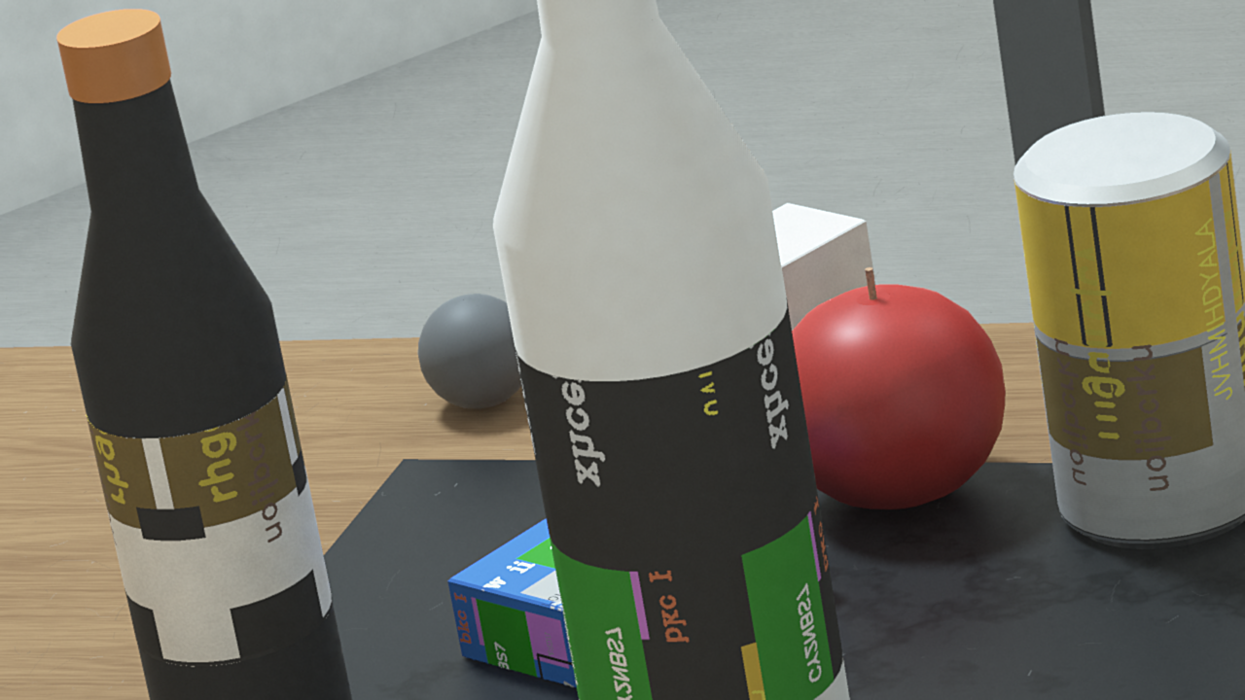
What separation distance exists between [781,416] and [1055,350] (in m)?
0.180

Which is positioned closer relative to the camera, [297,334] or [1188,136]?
[1188,136]

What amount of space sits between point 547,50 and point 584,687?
7.41 inches

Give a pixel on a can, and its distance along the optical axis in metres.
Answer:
(1139, 325), 1.451 metres

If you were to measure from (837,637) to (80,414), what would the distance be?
1.457 feet

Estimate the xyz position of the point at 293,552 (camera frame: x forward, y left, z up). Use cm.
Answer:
(142.3, 9.7, -6.0)

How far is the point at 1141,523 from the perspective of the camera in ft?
4.853

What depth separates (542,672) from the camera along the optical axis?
4.820 feet

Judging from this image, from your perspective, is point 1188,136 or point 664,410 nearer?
point 664,410

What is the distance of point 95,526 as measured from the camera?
162.8cm

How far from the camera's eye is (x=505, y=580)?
147.4 centimetres

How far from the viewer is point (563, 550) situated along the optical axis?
133.4 centimetres

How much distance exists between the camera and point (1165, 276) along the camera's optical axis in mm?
1446

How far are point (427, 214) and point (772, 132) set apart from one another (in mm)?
317

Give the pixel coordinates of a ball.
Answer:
(470, 352)

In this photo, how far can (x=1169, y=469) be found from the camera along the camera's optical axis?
1.471 meters

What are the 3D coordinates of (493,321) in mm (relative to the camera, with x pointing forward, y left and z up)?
(1647, 44, 10)

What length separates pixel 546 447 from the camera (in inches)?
52.01

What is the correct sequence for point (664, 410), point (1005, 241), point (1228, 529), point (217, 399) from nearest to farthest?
1. point (664, 410)
2. point (217, 399)
3. point (1228, 529)
4. point (1005, 241)
